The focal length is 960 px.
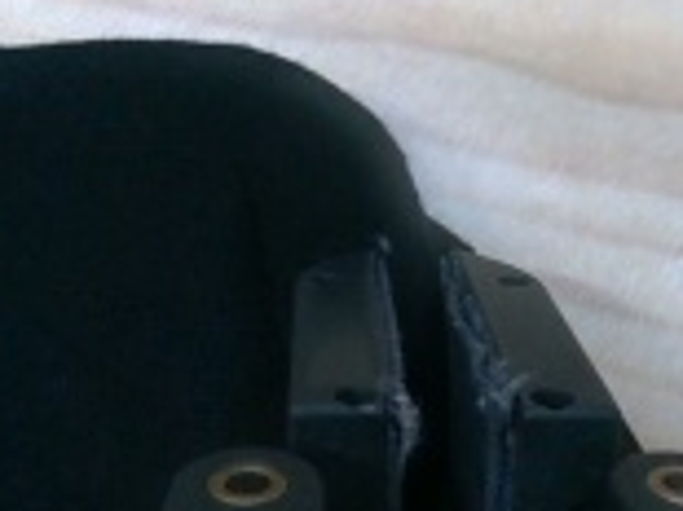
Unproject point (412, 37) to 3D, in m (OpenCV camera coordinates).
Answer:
(0.010, -0.031, 0.137)

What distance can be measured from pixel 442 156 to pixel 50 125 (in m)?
0.051

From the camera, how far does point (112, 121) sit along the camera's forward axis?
12.0 centimetres

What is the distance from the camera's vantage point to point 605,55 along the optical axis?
0.131 metres

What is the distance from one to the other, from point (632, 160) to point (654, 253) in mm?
13

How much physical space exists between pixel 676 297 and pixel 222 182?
5.7cm

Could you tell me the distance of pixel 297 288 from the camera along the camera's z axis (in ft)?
0.312

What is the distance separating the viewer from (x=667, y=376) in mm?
115

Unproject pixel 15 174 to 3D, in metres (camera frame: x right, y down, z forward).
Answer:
(-0.041, -0.010, 0.120)

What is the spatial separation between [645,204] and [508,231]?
17 millimetres

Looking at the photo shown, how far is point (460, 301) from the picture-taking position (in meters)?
0.093

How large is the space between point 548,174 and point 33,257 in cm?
6.6

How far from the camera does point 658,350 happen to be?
4.57 inches

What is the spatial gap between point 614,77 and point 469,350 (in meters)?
0.060

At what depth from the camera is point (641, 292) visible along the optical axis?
11.9cm

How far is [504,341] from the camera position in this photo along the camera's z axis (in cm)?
8.3

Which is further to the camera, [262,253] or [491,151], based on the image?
[491,151]

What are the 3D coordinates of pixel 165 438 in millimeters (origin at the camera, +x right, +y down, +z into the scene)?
(-18, 19, 99)

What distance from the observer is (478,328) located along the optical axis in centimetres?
8.8

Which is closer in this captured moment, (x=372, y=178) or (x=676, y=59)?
(x=372, y=178)

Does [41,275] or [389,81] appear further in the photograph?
[389,81]
